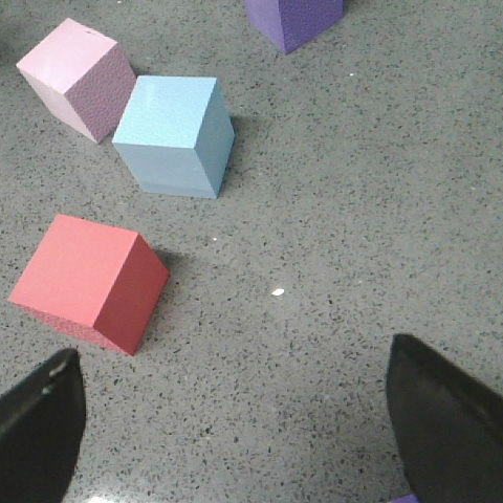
offset from gripper axis to the purple cube at (290, 21): Right by 4 cm, up by 9 cm
the purple cube at (290, 21) distance from viewpoint: 41 cm
sideways move to the red cube at (92, 280): Left by 8 cm
gripper approach offset of the red cube at (92, 280): 17 cm
